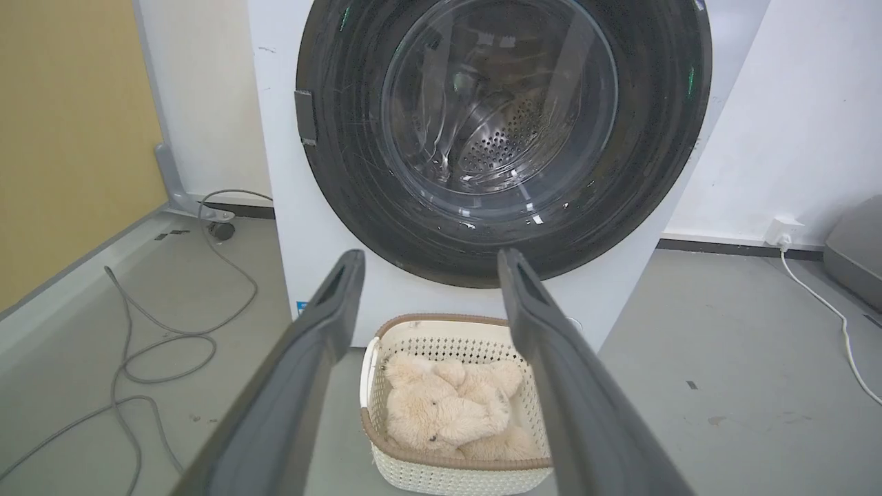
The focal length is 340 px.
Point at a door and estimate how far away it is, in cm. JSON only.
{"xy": [503, 123], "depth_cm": 47.9}
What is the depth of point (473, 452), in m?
0.477
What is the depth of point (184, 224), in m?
1.007
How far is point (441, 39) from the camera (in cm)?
40.4
